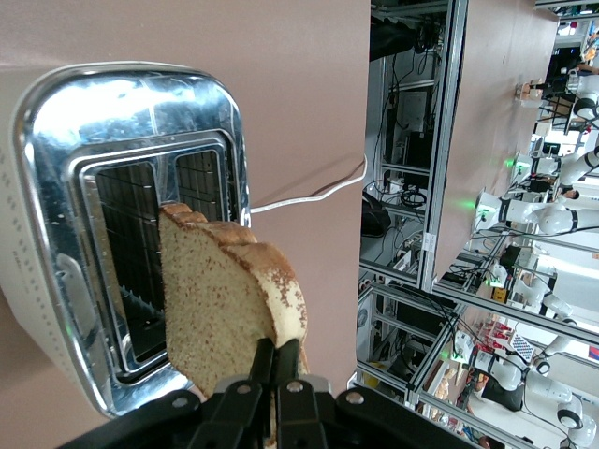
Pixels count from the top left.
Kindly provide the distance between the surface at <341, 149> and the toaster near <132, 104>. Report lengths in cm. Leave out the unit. 55.2
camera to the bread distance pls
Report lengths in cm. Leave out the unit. 16.4
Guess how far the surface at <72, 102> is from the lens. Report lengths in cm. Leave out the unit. 18.4
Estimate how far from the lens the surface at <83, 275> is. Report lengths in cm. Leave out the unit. 20.9
